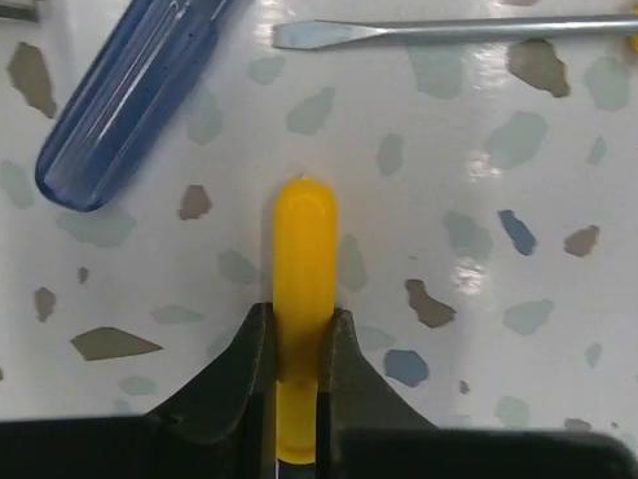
Check if the small yellow screwdriver at (304,237) is closer to camera than the spot at (175,259).
(A) No (B) Yes
=> B
Check if the spot at (241,457) is closer to camera than the spot at (629,338).
(A) No (B) Yes
=> B
Check if the spot at (597,51) is closer to camera than the spot at (48,304).
(A) Yes (B) No
=> A
Depth to the spot at (460,233), please.
(A) 14.6 cm (B) 24.5 cm (C) 8.7 cm
=> A
So how far away from us is the spot at (438,198) in this picture?
(A) 2.1 cm (B) 4.0 cm (C) 14.3 cm (D) 7.6 cm
=> C
